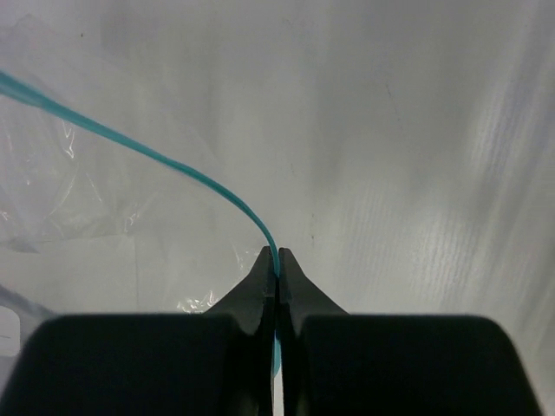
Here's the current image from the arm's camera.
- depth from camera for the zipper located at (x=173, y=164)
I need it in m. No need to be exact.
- 0.27 meters
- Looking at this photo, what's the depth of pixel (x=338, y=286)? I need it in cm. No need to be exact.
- 25 centimeters
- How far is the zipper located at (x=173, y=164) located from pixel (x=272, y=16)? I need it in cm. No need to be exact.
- 13 centimeters
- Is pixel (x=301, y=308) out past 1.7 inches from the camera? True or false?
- True
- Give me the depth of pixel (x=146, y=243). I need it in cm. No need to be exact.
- 32 centimeters
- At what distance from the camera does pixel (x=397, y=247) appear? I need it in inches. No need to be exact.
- 9 inches
